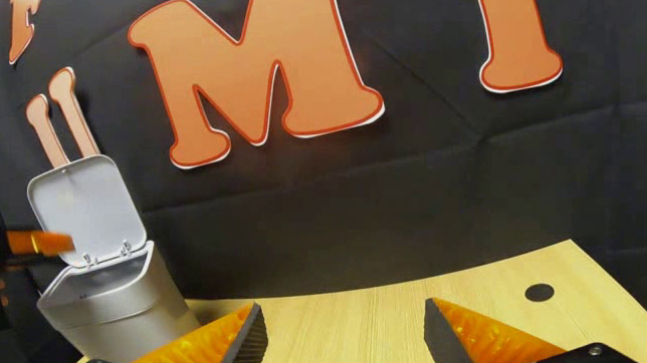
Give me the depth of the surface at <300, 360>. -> around 486mm
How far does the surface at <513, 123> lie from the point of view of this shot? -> around 458mm
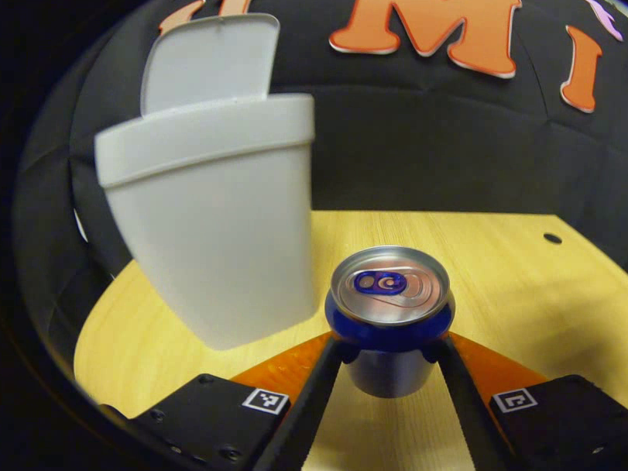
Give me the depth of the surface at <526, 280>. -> around 318mm
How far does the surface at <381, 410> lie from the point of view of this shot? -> around 195mm
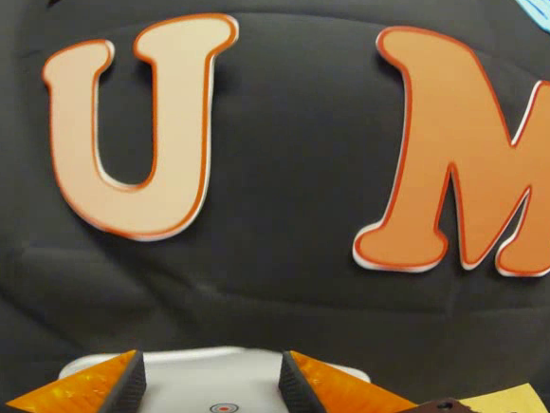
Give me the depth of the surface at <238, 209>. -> around 346mm
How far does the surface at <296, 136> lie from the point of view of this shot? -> around 321mm
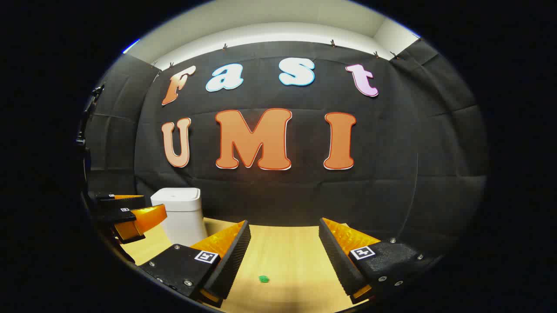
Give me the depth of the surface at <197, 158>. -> around 655mm
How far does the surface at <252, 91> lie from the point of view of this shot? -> around 627mm
